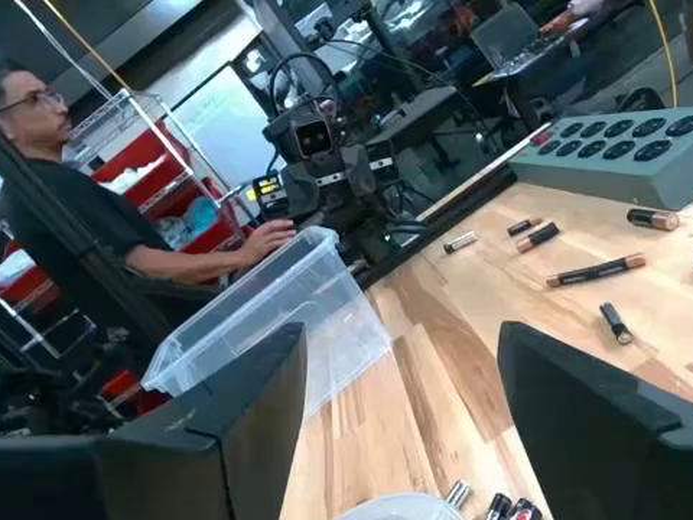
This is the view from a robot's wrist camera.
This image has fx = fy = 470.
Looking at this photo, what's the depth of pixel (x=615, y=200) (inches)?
Pixel (x=615, y=200) is at a depth of 19.4 inches.
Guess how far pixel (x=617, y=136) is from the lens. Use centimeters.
In this image, the depth of pixel (x=617, y=136) is roughly 52.1 centimeters.
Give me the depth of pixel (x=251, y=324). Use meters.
From where the picture was taken, pixel (x=251, y=324) is about 0.501 meters away.
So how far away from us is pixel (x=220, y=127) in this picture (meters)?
In camera coordinates, pixel (x=220, y=127) has a depth of 3.269 meters.
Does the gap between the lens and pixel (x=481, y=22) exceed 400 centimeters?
no
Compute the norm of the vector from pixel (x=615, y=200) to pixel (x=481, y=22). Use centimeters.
The straight-line distance between pixel (x=615, y=200) and pixel (x=481, y=22) is 275.4 centimeters.
